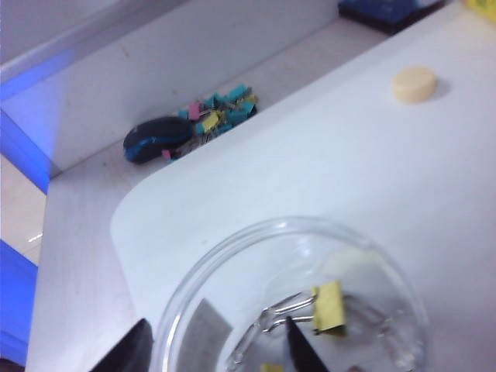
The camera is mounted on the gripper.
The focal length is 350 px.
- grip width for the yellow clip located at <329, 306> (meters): 0.016
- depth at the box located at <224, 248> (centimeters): 16.4
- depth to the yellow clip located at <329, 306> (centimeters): 18.1
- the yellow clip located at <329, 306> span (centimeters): 2.5
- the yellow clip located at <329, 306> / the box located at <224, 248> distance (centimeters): 6.4
